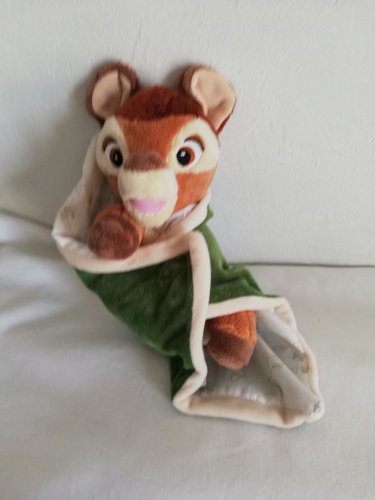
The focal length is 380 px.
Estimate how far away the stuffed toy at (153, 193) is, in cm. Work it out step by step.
Opposite edges: (197, 65), (224, 367)
True size ≈ 30.2 cm
Apparent size = sqrt((224 - 197)^2 + (367 - 65)^2) = 303 px
Depth = focal length * true size / apparent size = 380 * 30.2 / 303 = 37.9 cm
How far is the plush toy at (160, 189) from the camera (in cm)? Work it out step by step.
Opposite edges: (195, 64), (223, 366)
True size ≈ 30.3 cm
Apparent size = sqrt((223 - 195)^2 + (366 - 64)^2) = 303 px
Depth = focal length * true size / apparent size = 380 * 30.3 / 303 = 38.0 cm
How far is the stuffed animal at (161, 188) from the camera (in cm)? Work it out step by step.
Opposite edges: (201, 65), (227, 368)
True size ≈ 30.3 cm
Apparent size = sqrt((227 - 201)^2 + (368 - 65)^2) = 304 px
Depth = focal length * true size / apparent size = 380 * 30.3 / 304 = 37.9 cm
